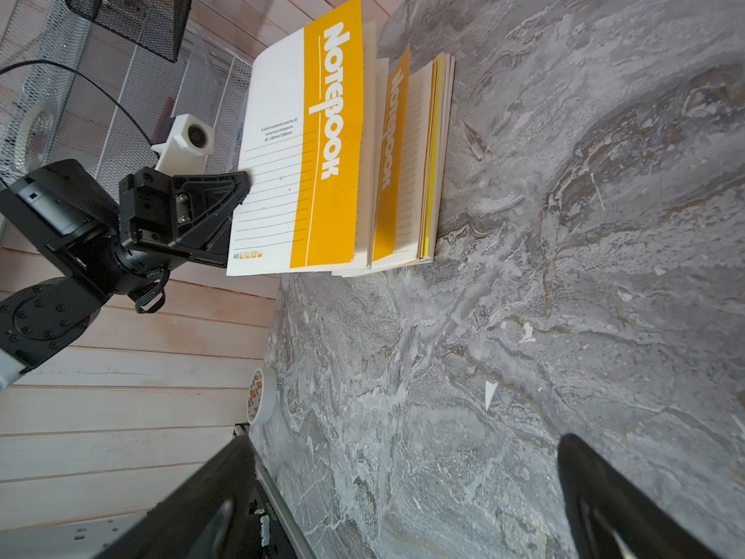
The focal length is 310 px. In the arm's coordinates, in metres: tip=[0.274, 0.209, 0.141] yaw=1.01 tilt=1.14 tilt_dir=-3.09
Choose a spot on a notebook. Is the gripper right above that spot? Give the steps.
Notebook: pixel (343, 146)
Where the gripper would land: (596, 434)
Gap right in the image ≈ -0.095 m
Gap up in the image ≈ 0.185 m
Image right, in the arm's axes = (cos(yaw), sin(yaw)) = (cos(1.01), sin(1.01)) = (0.532, 0.847)
Image up, in the arm's axes = (-sin(yaw), cos(yaw)) = (-0.847, 0.532)
Move = gap right · image right + gap up · image up = -0.095 · (0.532, 0.847) + 0.185 · (-0.847, 0.532) = (-0.207, 0.018) m
New position = tip + move = (0.274, 0.209) + (-0.207, 0.018) = (0.067, 0.227) m
Distance to move = √((-0.207)² + 0.018²) = 0.208 m
Lined up (within 0.02 m)? 0.208 ≥ 0.02, so no
